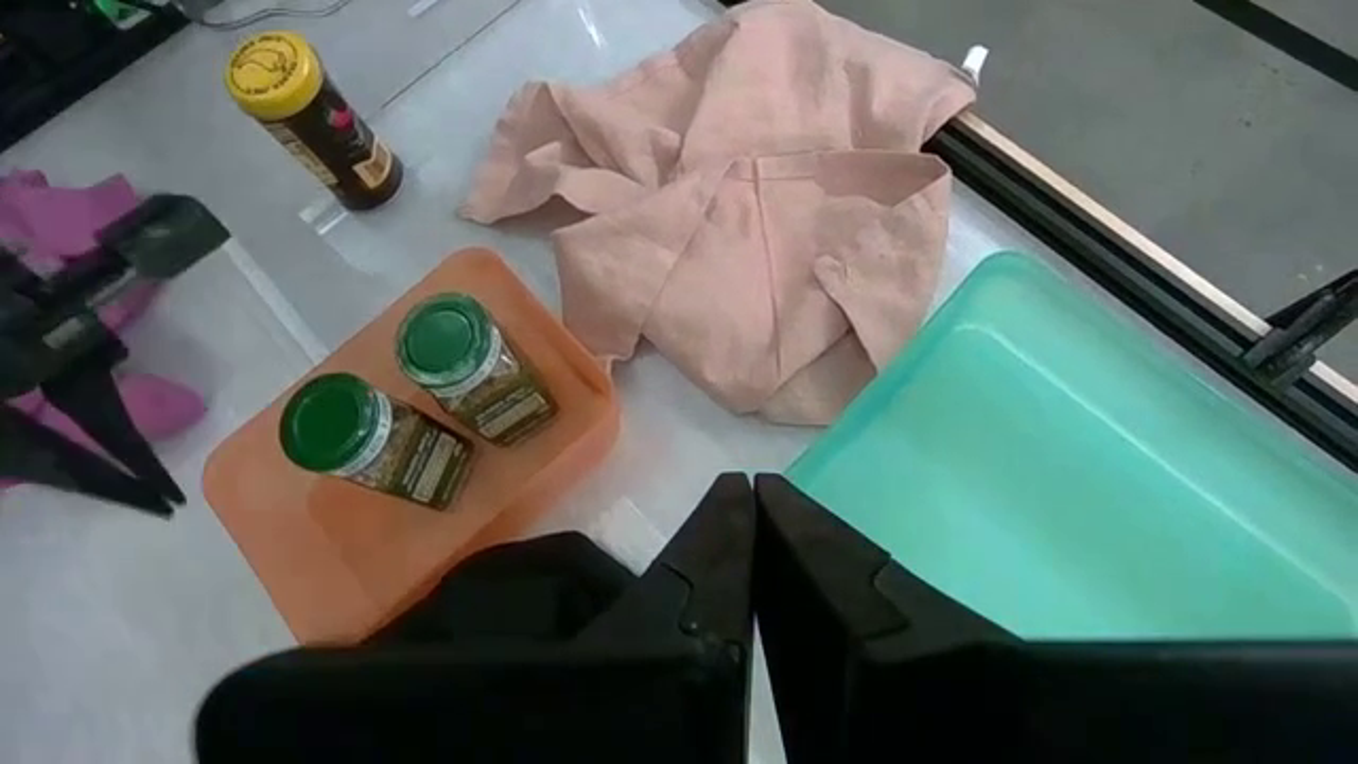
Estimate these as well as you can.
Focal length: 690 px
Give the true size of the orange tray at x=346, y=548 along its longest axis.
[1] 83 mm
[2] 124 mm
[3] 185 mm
3
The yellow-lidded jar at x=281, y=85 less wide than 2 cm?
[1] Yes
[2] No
2
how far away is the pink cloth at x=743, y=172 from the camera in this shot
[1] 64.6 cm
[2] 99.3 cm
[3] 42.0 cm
3
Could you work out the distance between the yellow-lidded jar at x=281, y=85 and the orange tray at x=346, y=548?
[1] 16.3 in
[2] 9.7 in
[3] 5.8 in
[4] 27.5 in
2
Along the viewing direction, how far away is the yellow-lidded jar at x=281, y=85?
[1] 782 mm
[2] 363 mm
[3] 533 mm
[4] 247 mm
2
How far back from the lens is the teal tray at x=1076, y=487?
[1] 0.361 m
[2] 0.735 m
1
